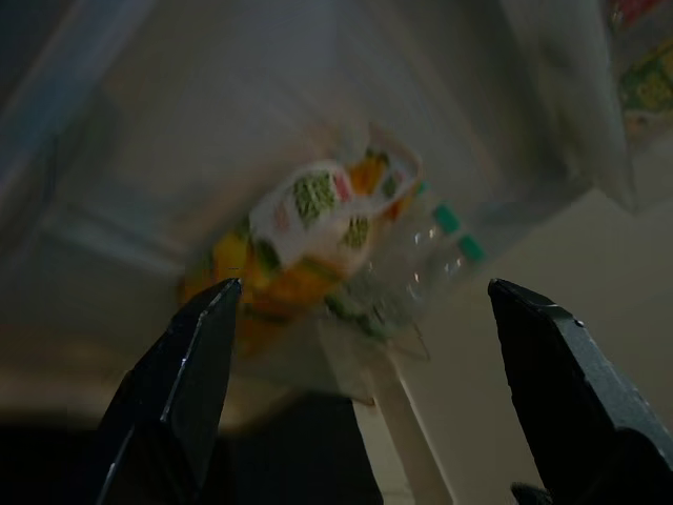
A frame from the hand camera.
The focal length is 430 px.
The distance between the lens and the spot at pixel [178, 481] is 0.07 metres.
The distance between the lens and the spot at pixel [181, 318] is 0.08 metres.
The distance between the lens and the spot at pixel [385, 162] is 0.30 metres.
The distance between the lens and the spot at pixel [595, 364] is 0.07 metres.
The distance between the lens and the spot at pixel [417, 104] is 0.32 metres.
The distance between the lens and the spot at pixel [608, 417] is 0.06 metres.
